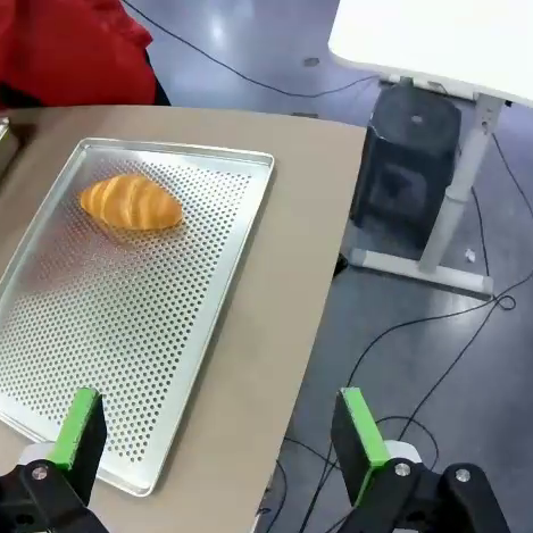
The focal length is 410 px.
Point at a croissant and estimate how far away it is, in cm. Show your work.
Pixel: (131, 201)
Opposite edges: (130, 174), (130, 232)
Apparent span = 232 - 174 = 58 px
Physical span ≈ 7.0 cm
Distance = focal length * physical span / apparent span = 410 * 7.0 / 58 = 49.5 cm
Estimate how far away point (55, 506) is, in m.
0.077
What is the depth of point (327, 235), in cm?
43.3
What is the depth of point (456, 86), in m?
0.505
